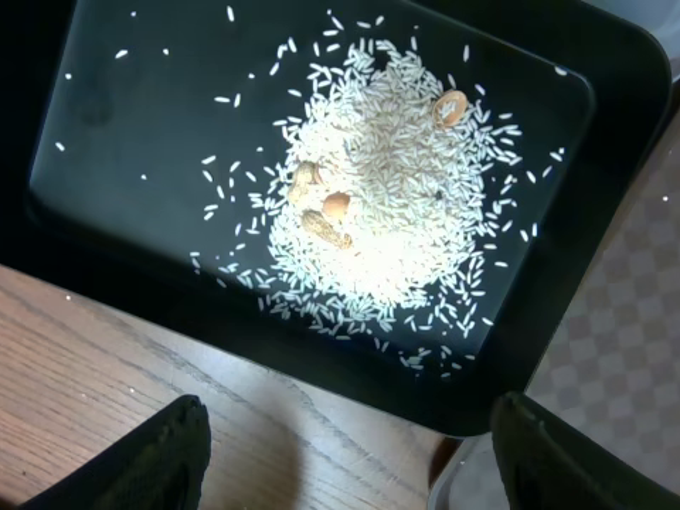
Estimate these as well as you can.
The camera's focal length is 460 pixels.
What's the camera depth reading for the spot at <377, 108>?
Approximately 8.5 inches.
What's the distance to the rice @ <384, 213> from the camera position?
Estimated at 8.8 inches.
Distance of the black tray @ <4, 169> relative to the rice @ <384, 213>?
I'd say 7.2 inches.
